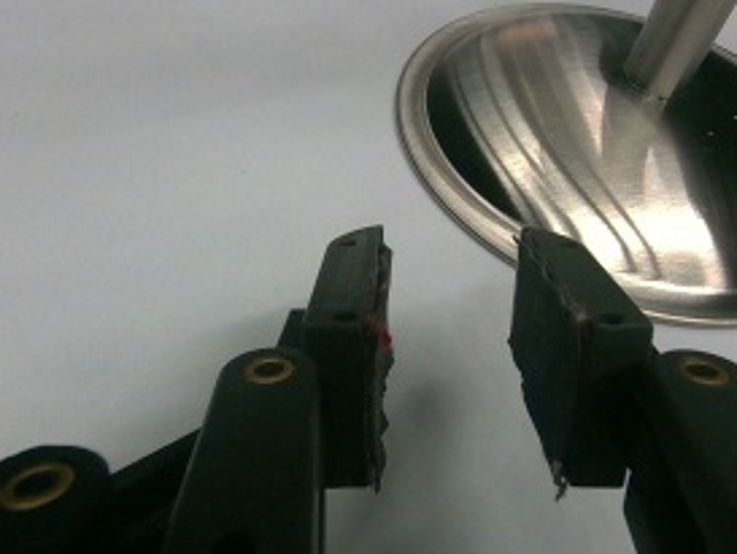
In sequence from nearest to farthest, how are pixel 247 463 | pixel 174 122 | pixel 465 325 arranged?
pixel 247 463 < pixel 465 325 < pixel 174 122

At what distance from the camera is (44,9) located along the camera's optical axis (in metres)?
0.200

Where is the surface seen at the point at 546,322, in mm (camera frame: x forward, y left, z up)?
(81, -25, -6)

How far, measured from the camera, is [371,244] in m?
0.088

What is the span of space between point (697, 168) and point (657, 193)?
1.7 centimetres

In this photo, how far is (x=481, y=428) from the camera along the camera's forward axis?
120 mm

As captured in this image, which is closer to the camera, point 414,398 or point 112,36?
point 414,398

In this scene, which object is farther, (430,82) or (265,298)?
(430,82)

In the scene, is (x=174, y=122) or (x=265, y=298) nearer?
(x=265, y=298)

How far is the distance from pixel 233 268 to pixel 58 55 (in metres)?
0.103

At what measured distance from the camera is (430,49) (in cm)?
19.5

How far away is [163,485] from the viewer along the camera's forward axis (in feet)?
0.220

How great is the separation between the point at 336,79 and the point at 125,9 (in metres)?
0.081

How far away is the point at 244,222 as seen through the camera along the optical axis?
0.490 feet

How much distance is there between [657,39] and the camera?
16.0 centimetres

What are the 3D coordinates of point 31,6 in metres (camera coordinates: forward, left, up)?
(0.200, 0.114, 0.091)

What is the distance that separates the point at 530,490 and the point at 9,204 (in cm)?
13.8

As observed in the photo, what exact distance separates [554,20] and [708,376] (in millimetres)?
180

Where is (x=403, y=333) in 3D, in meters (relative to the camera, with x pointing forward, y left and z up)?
(0.133, -0.008, -0.013)

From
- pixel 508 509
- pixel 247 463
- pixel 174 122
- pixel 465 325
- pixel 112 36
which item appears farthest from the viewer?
pixel 112 36

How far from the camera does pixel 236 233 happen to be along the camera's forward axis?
0.483 ft

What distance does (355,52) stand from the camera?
0.199 m

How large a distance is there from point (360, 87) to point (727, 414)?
0.154m
